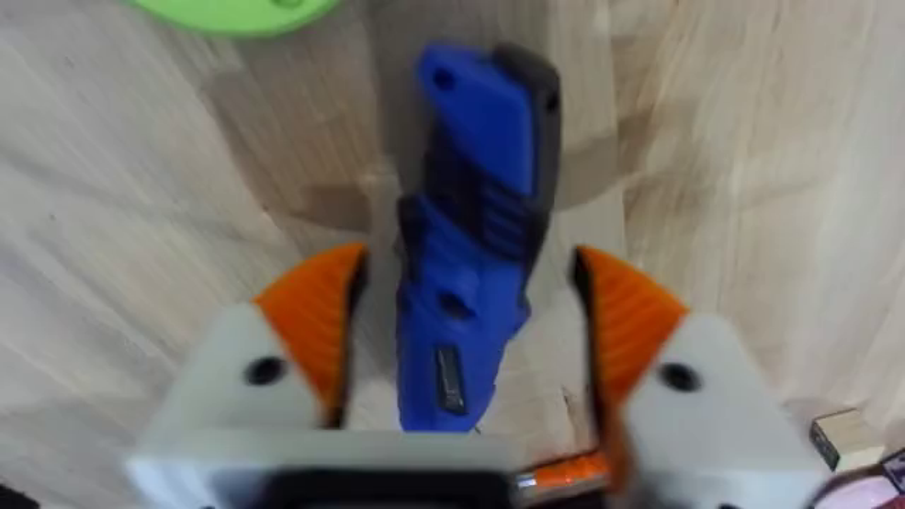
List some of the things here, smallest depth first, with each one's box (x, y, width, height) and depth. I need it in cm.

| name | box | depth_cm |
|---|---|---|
| blue utility knife | [397, 44, 164, 387] | 16.7 |
| small wooden block | [809, 409, 76, 63] | 36.4 |

